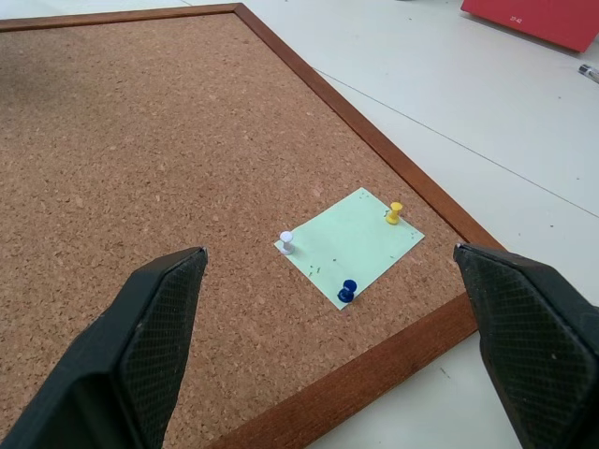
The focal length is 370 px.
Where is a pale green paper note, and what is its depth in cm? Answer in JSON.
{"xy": [348, 245], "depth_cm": 20.1}
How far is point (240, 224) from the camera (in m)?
0.200
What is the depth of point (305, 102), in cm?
28.7
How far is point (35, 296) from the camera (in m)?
0.159
